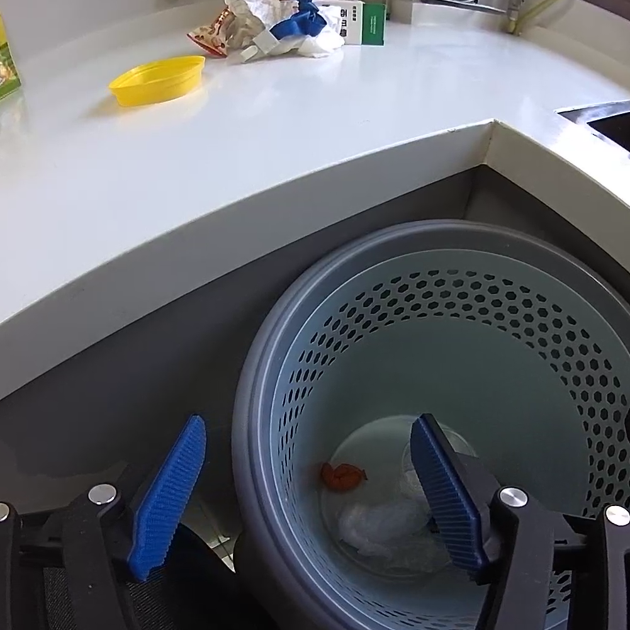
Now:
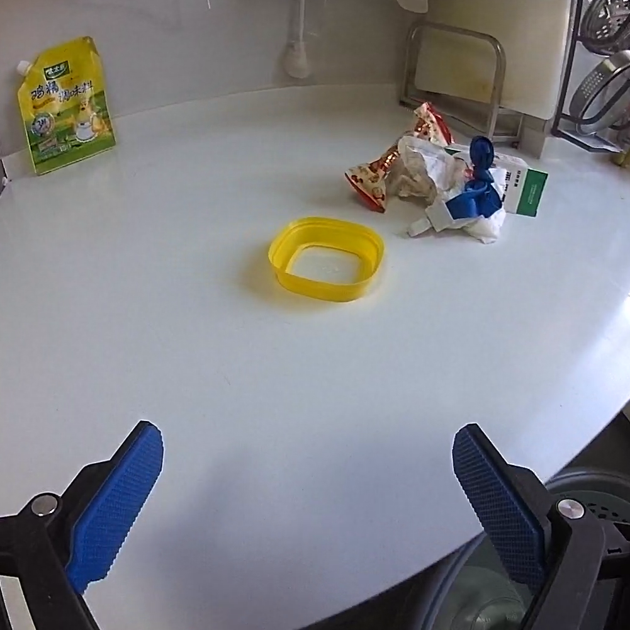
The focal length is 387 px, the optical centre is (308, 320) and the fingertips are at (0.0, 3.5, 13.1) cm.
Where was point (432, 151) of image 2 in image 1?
out of view
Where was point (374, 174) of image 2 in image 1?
[211, 29]
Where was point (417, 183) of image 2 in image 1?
[251, 28]
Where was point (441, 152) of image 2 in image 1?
out of view
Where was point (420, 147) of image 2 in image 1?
out of view
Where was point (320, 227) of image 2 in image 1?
[155, 64]
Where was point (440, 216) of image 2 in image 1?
[265, 41]
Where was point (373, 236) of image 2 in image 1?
[196, 58]
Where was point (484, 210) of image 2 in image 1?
[309, 30]
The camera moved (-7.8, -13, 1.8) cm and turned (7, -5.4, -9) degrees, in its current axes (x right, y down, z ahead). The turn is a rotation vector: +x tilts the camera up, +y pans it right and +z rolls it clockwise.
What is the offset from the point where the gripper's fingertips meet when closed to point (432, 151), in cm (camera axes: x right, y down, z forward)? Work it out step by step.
Match in image 1: out of view, so can't triangulate
Depth by eye ≈ 28.1 cm
Right of the camera ≈ 10.1 cm
Down from the camera ≈ -13.7 cm
From the fingertips = (right, down, depth) - fingertips = (10.1, -13.7, 28.1) - (0.0, 3.5, 13.1) = (10.1, -17.2, 15.0) cm
Between the fingers? no
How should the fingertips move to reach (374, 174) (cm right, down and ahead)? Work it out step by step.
Match in image 1: (211, 29)
Lens distortion: too large to triangulate
Depth by eye ≈ 30.8 cm
Right of the camera ≈ 5.6 cm
Down from the camera ≈ -12.4 cm
From the fingertips = (right, down, depth) - fingertips = (5.6, -12.4, 30.8) - (0.0, 3.5, 13.1) = (5.6, -15.9, 17.7) cm
Between the fingers? no
